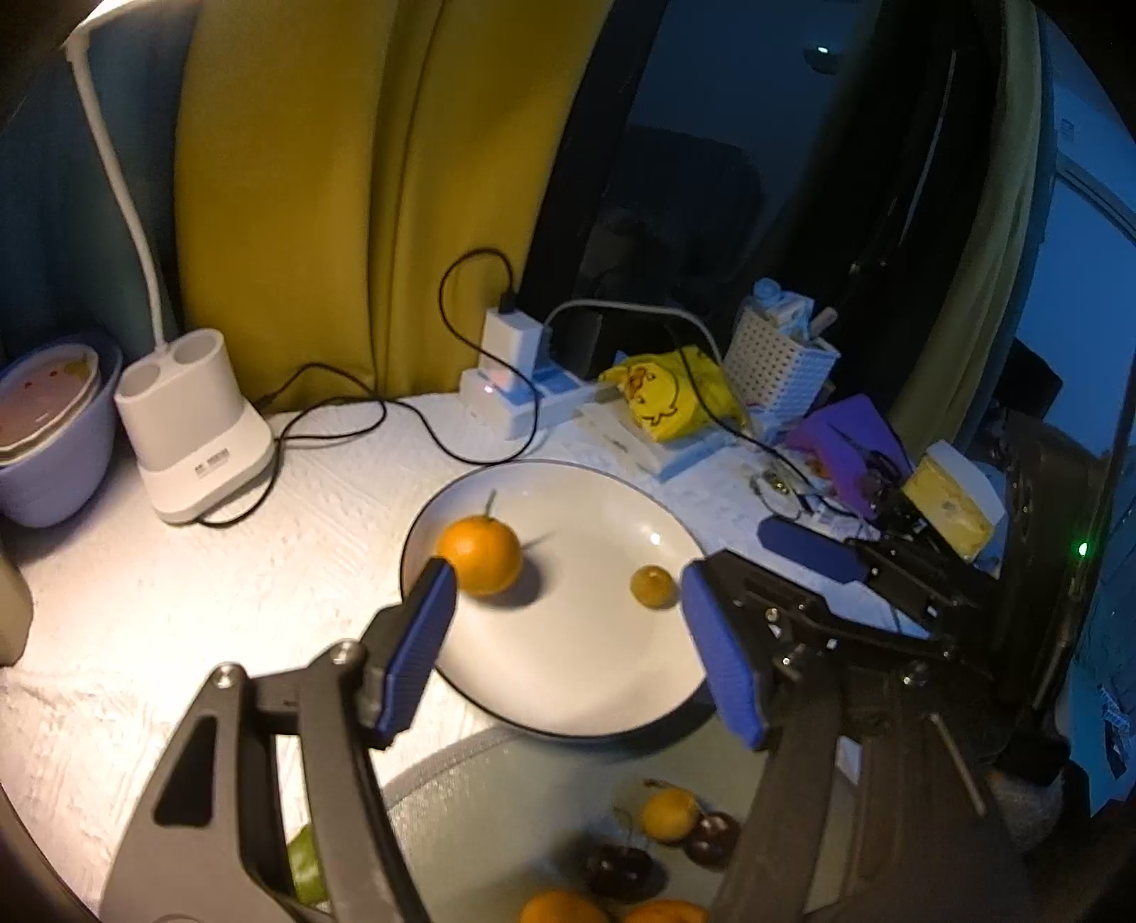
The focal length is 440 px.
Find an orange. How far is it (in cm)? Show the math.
Pixel: (480, 563)
Edge pixels: (458, 519), (508, 590)
Size in pixels = √((508 - 458)² + (590 - 519)²) = 87 px
True size ≈ 4.3 cm
Distance from the camera = focal length × true size / size in pixels = 440 × 4.3 / 87 = 21.7 cm
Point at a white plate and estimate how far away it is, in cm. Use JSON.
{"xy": [569, 498], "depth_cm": 28.5}
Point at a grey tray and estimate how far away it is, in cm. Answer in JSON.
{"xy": [498, 803], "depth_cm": 14.3}
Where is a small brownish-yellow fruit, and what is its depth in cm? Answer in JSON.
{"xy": [654, 586], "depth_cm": 23.7}
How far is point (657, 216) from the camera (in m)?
0.463
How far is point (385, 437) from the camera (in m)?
0.310
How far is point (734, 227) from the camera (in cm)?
55.9
